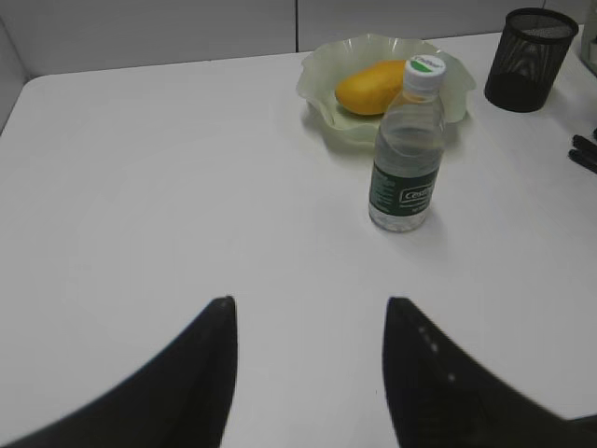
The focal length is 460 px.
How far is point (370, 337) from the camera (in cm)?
37.0
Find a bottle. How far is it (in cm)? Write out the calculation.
Pixel: (409, 142)
Edge pixels: (376, 139), (442, 147)
Size in the image = sqrt((442 - 376)**2 + (147 - 139)**2) = 66 px
Real size ~ 5.4 cm
Distance from the camera = focal length * real size / size in the image = 460 * 5.4 / 66 = 37.6 cm
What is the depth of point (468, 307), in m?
0.39
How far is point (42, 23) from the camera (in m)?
0.61
